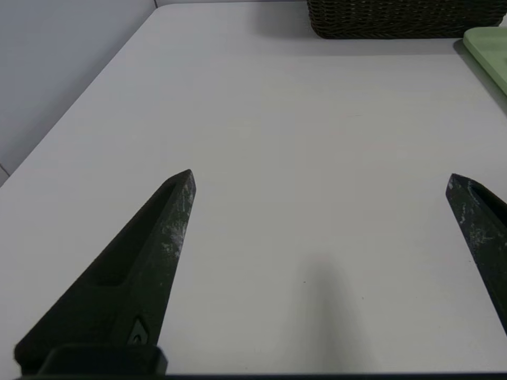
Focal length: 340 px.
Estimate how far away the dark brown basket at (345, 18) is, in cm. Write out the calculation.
Real size ≈ 23.1 cm
Edges: (310, 19), (501, 19)
Size in pixels = 501 − 310 = 191 px
Distance from the camera = focal length × real size ÷ size in pixels = 340 × 23.1 ÷ 191 = 41.1 cm
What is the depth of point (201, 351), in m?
0.166
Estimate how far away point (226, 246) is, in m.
0.210
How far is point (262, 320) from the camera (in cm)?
17.6
